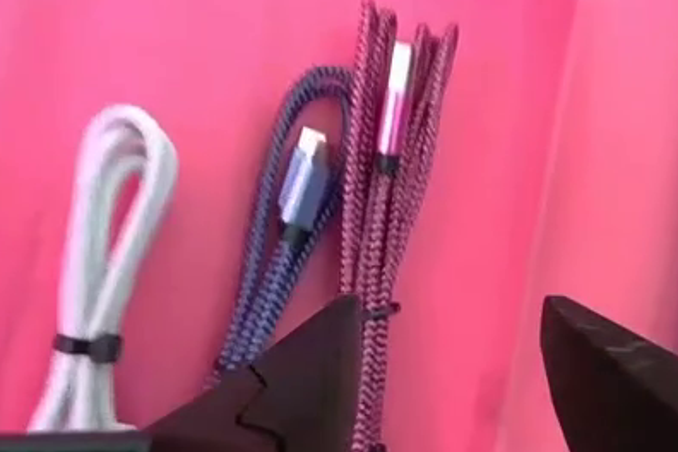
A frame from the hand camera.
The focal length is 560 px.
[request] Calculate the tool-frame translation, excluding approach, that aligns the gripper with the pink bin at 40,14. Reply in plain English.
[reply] Aligning the claw with the pink bin at 40,14 in the tool frame takes 10.1 cm to the left and 5.7 cm up.
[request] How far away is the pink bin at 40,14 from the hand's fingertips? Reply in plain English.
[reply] From the end effector fingertips to the pink bin at 40,14 it is 12.6 cm.
